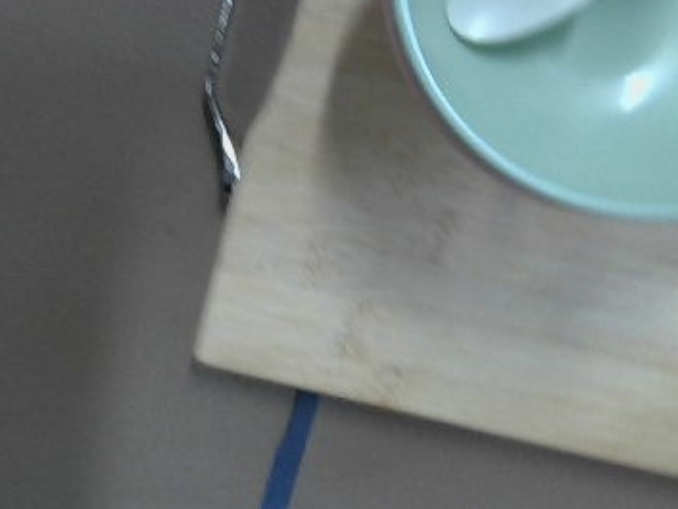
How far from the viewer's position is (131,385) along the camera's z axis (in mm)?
312

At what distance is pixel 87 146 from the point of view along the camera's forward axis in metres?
0.301

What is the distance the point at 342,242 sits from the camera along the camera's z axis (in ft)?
0.984

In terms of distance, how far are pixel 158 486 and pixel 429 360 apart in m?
0.107

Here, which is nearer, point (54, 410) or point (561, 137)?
point (561, 137)

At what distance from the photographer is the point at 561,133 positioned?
0.265 metres

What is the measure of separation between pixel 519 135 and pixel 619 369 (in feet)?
0.348

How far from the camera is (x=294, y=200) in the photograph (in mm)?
297

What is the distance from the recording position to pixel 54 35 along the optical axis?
0.295m

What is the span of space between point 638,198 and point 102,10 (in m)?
0.182

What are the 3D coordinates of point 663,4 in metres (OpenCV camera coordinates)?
(0.099, -0.077, 0.279)

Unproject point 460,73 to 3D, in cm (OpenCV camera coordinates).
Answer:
(3.5, -5.2, 26.1)

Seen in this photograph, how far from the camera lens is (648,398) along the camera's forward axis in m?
0.319

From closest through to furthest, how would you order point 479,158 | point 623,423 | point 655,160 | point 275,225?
point 479,158, point 655,160, point 275,225, point 623,423

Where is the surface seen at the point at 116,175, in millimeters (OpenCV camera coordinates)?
(-77, -27, 303)

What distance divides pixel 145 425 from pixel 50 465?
3.7 cm

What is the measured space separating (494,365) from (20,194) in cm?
17.4

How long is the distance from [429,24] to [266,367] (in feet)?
0.412

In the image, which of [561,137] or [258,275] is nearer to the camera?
[561,137]

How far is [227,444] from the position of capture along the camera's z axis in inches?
12.50

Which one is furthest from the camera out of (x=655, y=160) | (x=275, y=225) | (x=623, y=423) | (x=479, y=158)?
(x=623, y=423)

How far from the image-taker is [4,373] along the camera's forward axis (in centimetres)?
30.6
